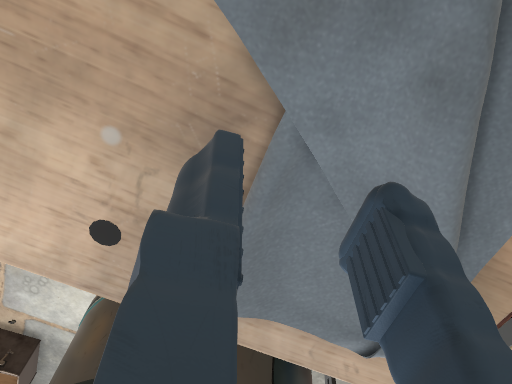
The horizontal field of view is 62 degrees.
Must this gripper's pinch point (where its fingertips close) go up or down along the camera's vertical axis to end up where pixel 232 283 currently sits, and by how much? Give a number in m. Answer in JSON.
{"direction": "down", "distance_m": 0.023}

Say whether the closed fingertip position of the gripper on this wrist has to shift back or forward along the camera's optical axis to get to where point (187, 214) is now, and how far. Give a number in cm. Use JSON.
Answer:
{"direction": "back", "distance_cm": 4.3}

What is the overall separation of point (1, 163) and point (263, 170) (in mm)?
139

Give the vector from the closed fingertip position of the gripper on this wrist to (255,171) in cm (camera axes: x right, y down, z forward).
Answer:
(0.8, -0.5, 6.8)

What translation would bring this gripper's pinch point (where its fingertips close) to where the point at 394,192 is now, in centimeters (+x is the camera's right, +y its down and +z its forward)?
(5.2, 0.6, -1.3)

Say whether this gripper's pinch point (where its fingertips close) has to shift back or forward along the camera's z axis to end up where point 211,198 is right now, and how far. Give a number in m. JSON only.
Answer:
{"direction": "back", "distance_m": 0.046}

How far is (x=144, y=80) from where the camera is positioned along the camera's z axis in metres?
0.197

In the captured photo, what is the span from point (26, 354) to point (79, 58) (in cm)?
177.3

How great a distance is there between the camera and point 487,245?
0.753 ft

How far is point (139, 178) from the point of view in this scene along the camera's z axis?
226 mm

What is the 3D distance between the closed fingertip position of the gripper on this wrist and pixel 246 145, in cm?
6.3

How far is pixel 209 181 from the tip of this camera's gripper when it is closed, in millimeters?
39

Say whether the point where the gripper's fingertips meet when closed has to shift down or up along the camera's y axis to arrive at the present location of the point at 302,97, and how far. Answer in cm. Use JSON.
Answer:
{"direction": "up", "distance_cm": 3.5}

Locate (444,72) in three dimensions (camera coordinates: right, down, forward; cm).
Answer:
(7.4, -4.7, 16.9)

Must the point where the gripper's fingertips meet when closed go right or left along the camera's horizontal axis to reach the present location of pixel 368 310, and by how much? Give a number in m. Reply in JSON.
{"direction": "right", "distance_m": 0.041}

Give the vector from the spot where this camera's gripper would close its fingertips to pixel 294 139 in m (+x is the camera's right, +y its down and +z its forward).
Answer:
(0.026, -0.019, 0.048)

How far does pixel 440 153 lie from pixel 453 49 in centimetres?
4.3

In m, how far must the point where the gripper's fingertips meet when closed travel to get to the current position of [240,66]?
0.064

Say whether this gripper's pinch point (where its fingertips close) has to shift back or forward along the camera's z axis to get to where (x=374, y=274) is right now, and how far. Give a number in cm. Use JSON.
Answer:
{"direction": "back", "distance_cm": 2.3}

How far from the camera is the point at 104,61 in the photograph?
0.194m
